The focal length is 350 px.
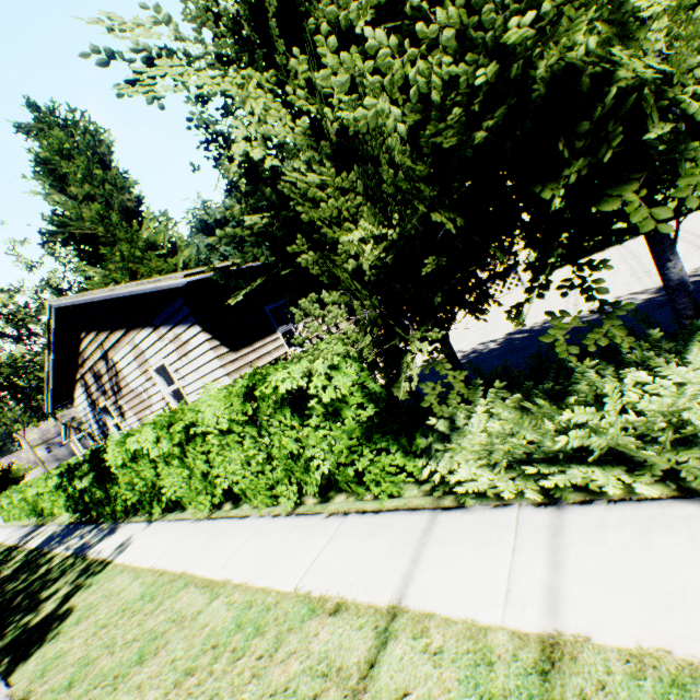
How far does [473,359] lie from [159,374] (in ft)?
28.4

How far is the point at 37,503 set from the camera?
18.9m

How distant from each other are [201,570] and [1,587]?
9480mm

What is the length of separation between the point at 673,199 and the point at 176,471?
8294mm

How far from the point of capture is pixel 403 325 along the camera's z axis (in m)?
3.24

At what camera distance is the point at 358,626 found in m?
2.92

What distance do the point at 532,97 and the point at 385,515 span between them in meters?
4.08

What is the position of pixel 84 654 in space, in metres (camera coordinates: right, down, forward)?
(-3.45, 3.96, 4.55)

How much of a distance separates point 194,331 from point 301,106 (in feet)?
21.2

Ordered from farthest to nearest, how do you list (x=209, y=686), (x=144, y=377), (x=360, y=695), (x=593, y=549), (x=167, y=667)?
(x=144, y=377)
(x=167, y=667)
(x=209, y=686)
(x=593, y=549)
(x=360, y=695)

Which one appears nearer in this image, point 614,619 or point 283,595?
point 614,619

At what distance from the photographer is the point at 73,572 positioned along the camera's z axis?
7.89 metres

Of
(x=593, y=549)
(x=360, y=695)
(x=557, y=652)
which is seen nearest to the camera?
(x=557, y=652)

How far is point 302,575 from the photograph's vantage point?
3.88 meters

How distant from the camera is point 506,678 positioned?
2074 mm

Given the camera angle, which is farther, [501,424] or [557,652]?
[501,424]

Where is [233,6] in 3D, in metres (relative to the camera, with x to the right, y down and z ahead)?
(-1.16, -3.42, 3.48)

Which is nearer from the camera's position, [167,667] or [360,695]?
[360,695]

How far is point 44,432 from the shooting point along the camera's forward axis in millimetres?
70625

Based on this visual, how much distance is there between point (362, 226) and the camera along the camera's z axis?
2770 mm

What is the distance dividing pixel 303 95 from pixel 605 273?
1019 centimetres

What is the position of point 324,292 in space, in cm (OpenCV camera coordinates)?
(-20, -44, 269)

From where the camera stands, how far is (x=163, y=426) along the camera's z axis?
684 centimetres
